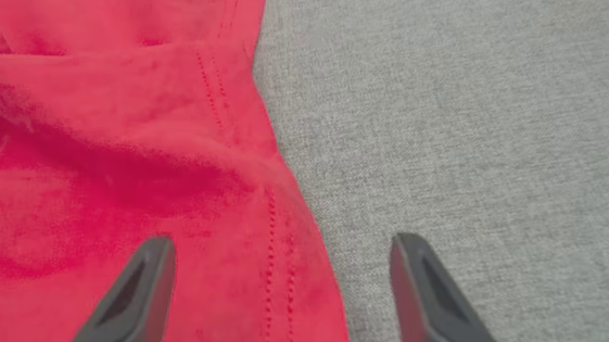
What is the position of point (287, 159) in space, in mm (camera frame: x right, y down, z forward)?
(-6, -4, 173)

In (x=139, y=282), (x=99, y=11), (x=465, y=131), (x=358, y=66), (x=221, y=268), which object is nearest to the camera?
(x=139, y=282)

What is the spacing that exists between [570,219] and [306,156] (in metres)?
0.077

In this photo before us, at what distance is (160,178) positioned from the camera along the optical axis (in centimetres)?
14.9

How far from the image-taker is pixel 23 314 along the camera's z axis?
141 mm

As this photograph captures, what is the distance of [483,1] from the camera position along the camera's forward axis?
0.214 metres

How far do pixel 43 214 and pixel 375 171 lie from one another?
0.101 m

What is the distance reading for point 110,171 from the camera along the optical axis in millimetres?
153

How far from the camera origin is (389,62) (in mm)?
197

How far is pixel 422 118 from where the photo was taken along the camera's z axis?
0.177m

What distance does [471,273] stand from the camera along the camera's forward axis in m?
0.142

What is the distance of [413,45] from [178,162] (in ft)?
0.339

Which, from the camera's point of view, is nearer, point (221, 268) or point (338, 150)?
point (221, 268)

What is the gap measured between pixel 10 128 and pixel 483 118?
154 millimetres

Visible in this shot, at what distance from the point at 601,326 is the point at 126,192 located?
13.0 cm

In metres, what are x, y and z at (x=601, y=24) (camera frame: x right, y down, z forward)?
(0.104, -0.051, 0.196)

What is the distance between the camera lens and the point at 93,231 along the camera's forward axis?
0.504 feet

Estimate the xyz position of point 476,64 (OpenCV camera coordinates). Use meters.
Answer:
(0.059, -0.036, 0.191)

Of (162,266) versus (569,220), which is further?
(569,220)

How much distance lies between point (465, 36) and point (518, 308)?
0.107 metres

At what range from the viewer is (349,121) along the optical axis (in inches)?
7.11

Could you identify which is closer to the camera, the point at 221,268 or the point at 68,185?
the point at 221,268

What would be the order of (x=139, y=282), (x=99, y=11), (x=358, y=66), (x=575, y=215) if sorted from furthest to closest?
(x=99, y=11) → (x=358, y=66) → (x=575, y=215) → (x=139, y=282)
